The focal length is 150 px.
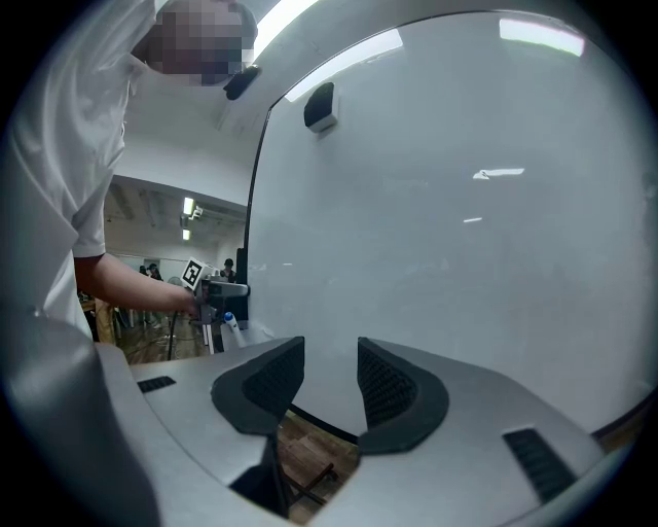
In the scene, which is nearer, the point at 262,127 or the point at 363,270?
the point at 363,270

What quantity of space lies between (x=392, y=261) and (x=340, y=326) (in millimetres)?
94

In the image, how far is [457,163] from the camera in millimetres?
104

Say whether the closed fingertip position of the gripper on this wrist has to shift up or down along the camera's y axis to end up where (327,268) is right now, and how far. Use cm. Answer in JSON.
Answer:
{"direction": "up", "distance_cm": 4.6}

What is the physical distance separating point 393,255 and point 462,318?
0.268 ft

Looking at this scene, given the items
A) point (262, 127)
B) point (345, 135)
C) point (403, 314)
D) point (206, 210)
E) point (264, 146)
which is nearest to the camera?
point (403, 314)

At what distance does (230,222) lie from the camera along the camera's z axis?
4290 mm

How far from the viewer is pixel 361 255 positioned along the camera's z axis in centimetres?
16.2

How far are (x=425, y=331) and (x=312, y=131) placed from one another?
31.9cm

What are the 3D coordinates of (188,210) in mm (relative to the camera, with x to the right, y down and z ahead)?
(-3498, -1277, 2953)

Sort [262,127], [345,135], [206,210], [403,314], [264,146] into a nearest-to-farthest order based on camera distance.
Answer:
[403,314]
[345,135]
[264,146]
[262,127]
[206,210]

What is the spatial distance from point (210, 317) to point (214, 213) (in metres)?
4.432

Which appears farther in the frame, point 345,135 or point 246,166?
point 246,166

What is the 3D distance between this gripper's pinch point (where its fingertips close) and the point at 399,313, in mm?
77

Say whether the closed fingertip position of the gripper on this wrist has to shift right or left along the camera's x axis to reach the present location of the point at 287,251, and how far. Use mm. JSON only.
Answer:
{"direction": "left", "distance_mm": 61}

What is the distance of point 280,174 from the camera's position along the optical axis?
271 millimetres

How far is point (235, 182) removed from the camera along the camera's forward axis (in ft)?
6.151

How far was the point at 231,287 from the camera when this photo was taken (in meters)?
0.304

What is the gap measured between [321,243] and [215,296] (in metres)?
0.294

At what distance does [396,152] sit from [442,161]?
0.162ft

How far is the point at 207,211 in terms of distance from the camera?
10.425ft

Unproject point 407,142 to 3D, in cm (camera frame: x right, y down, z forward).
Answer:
(8.2, -12.7, 13.1)

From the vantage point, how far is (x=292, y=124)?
27.0 cm

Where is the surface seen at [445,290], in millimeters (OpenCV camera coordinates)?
(95, 24, 111)

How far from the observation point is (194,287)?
11.13 inches

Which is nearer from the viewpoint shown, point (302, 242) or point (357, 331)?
point (357, 331)

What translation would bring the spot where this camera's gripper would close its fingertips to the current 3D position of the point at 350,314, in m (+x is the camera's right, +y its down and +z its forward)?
(0.029, 0.005, 0.061)
